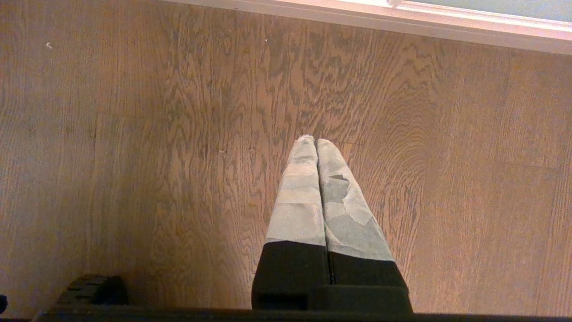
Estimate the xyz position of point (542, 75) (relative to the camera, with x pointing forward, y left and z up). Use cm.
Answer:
(58.7, -52.7, 18.3)

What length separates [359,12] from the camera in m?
0.525

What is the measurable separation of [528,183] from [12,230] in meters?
1.096

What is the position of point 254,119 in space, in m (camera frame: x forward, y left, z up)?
(0.583, 0.069, 0.090)

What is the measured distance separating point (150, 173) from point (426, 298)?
0.649 metres

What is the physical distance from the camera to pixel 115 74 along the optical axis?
0.570m

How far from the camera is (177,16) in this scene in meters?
0.561

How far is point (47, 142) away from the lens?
1.901 ft

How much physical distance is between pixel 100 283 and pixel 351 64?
0.645m

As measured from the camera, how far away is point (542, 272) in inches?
24.60

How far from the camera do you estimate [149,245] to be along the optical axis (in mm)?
602

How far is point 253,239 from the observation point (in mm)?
605

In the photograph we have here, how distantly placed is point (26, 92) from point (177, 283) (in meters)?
0.496

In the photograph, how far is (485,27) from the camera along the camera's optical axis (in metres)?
0.505

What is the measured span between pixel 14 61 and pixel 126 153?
0.281 meters

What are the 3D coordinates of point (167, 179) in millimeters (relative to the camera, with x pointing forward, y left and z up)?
(591, 248, -33)

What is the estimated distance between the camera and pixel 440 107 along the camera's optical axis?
23.12 inches

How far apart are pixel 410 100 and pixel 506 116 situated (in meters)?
0.210
